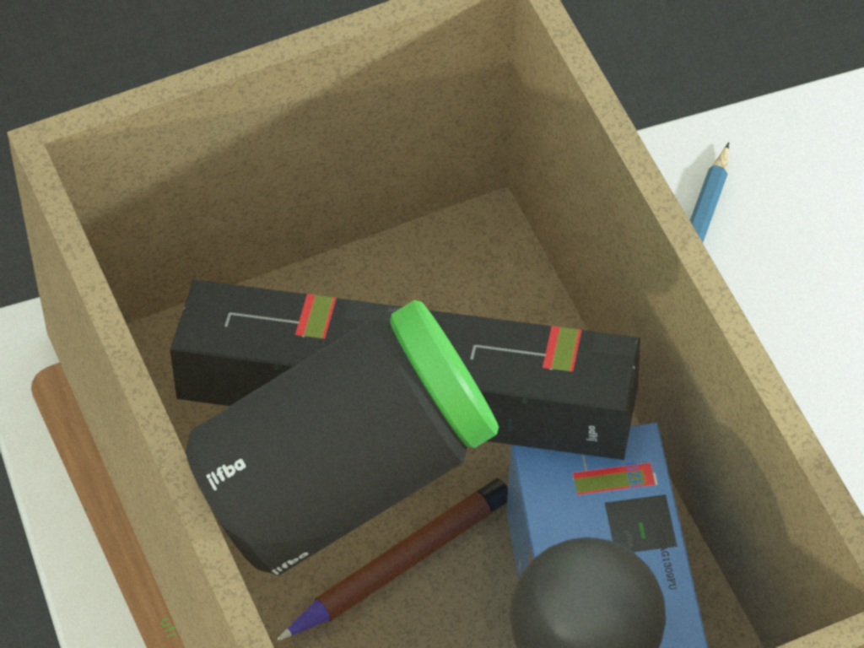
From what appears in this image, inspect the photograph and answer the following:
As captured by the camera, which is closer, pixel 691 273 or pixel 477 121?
pixel 691 273

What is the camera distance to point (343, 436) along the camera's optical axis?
1.21m

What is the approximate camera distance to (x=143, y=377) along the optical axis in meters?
1.26

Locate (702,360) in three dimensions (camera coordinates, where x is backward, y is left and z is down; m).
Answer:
(-1.312, -0.120, 0.016)

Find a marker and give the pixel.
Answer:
[402, 557]

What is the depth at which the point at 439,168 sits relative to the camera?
4.837ft

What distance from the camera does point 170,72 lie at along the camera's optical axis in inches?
97.54

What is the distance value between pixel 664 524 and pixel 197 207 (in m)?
0.28

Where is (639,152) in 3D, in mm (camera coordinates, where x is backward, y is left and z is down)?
(-1321, -93, -77)

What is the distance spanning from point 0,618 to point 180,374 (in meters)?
0.90

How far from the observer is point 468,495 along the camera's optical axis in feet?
4.65

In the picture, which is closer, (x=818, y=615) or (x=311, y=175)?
(x=818, y=615)

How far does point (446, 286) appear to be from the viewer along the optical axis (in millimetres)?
1481

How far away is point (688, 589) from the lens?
130.9 centimetres

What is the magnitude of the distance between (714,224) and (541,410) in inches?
8.86

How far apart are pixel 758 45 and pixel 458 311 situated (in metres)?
1.08

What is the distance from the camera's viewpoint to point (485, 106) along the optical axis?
1447 mm

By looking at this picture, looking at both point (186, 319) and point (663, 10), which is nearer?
point (186, 319)
